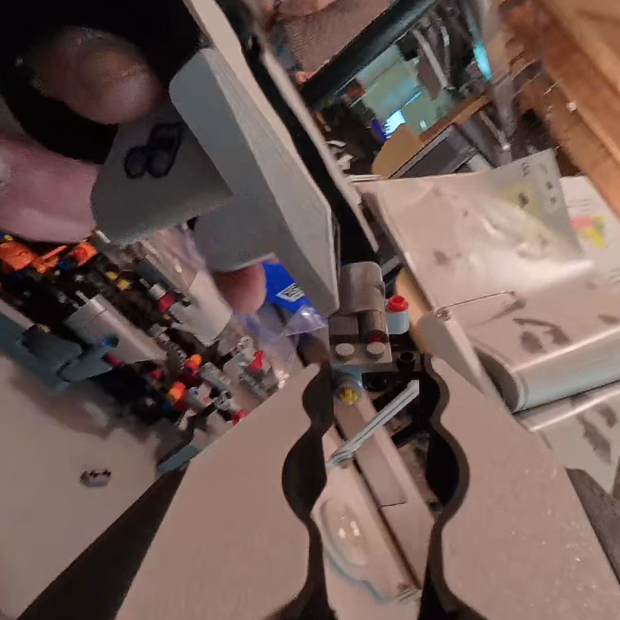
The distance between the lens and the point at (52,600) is seven centimetres.
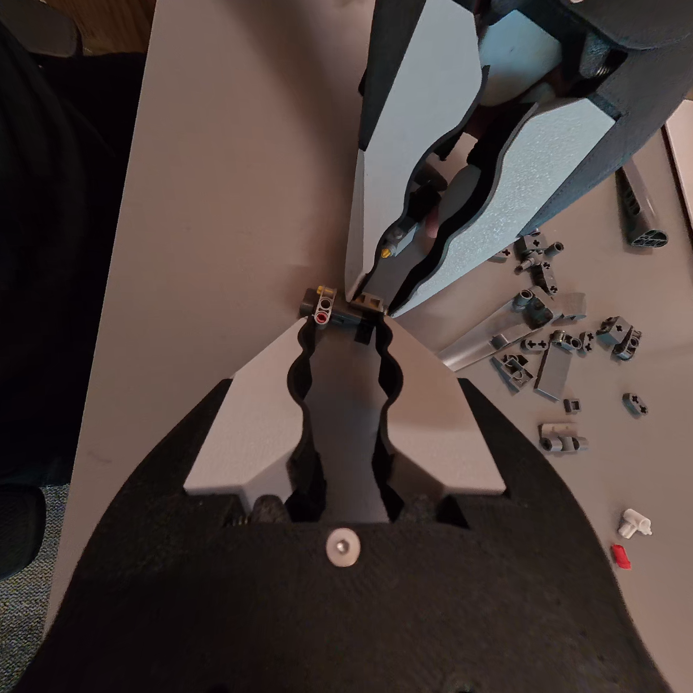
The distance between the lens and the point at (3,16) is thirty-two centimetres.
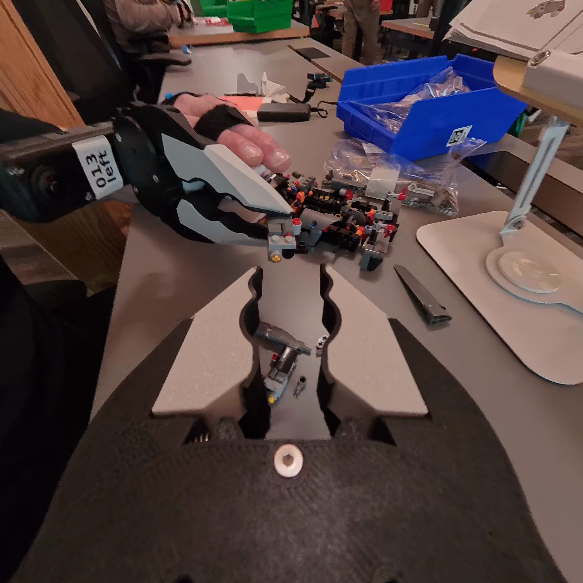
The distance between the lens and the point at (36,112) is forty-two centimetres.
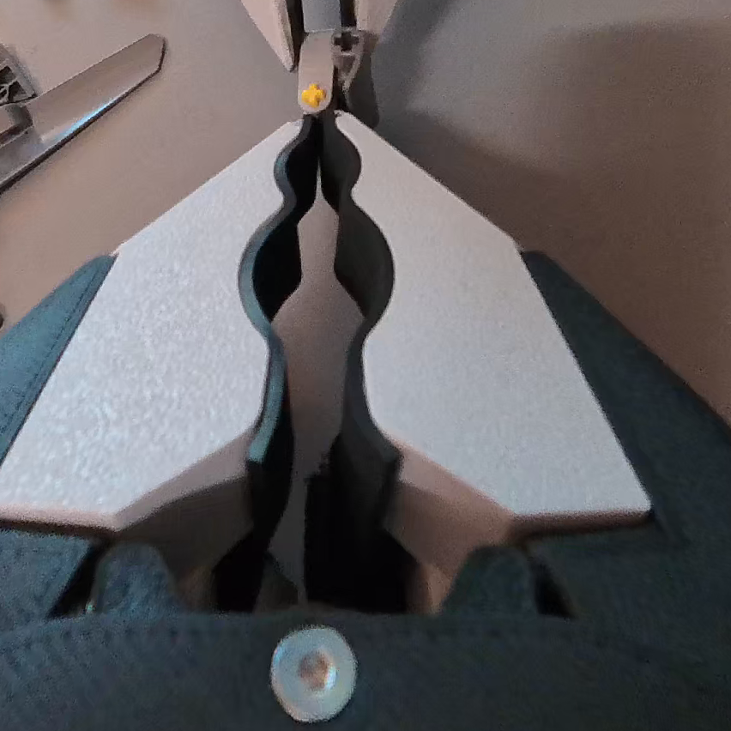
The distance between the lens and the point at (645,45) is seventeen centimetres.
